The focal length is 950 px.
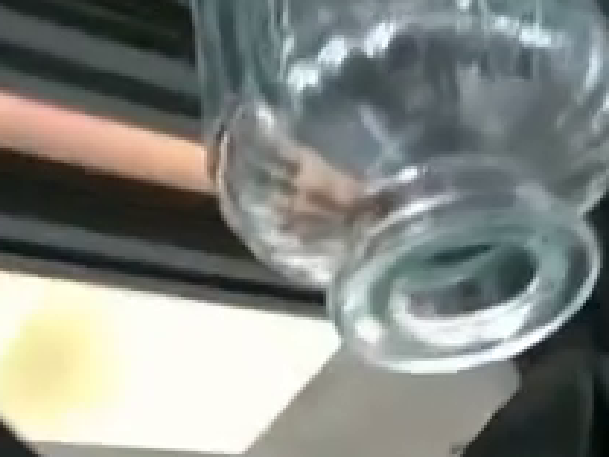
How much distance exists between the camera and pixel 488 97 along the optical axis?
0.121m

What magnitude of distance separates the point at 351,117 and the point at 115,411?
7.76 inches

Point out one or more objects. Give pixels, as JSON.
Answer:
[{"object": "small clear vase", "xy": [403, 59]}]

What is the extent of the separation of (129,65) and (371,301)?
3.58 inches

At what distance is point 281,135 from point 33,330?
143 millimetres

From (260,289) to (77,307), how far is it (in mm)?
43

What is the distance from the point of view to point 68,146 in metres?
0.207

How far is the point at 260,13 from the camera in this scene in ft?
0.438

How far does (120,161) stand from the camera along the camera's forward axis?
0.694ft

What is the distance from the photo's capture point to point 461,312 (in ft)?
0.408

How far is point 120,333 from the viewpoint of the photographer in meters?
0.256

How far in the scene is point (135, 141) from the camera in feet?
0.680

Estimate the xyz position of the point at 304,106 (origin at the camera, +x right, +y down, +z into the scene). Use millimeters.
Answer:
(1, -16, 124)

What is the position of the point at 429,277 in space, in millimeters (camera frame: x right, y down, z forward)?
(16, 6, 122)

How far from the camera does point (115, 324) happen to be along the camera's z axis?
0.825ft
